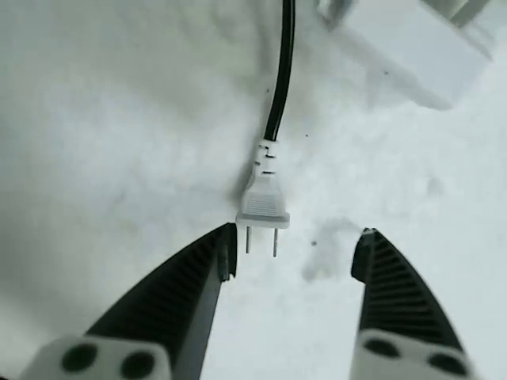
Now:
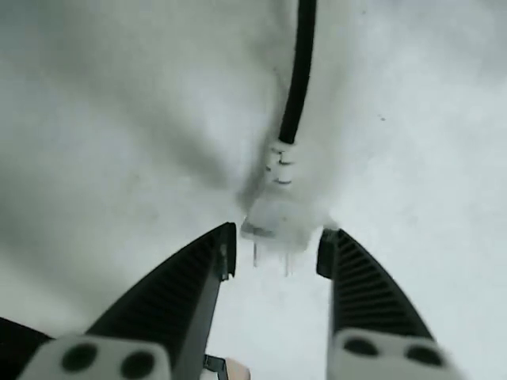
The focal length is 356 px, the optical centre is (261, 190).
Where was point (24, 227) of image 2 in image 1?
[15, 249]
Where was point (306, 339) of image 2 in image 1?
[271, 351]
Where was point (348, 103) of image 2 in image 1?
[283, 123]
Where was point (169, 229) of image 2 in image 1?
[149, 239]
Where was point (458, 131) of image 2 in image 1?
[359, 141]
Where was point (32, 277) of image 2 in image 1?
[12, 306]
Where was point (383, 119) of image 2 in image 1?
[308, 133]
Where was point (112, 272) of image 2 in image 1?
[91, 292]
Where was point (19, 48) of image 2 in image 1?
[44, 88]
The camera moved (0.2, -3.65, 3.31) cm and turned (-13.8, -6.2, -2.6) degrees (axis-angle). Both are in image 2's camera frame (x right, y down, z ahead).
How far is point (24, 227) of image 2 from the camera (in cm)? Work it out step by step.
Same point in image 1: (15, 249)
Lens distortion: small
Corrected for the turn = (15, 249) rotated by (13.8, 6.2, 2.6) degrees = (69, 152)
Disparity in y = 152 - 227 = -75 px
Pixels from centre = 152 - 190 = -38 px
Depth = (focal length * move down - pixels from centre * move ahead) / disparity = (356 * (-3.65) - (-38) * 3.31) / (-75) = (-1299.4 - (-125.78)) / (-75) = -1173.62 / (-75) = 15.6 cm
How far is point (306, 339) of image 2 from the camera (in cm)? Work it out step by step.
Same point in image 1: (271, 351)
Lens distortion: small
Corrected for the turn = (271, 351) rotated by (13.8, 6.2, 2.6) degrees = (303, 258)
Disparity in y = 258 - 339 = -81 px
Pixels from centre = 258 - 190 = 68 px
Depth = (focal length * move down - pixels from centre * move ahead) / disparity = (356 * (-3.65) - 68 * 3.31) / (-81) = (-1299.4 - 225.08) / (-81) = -1524.48 / (-81) = 18.8 cm
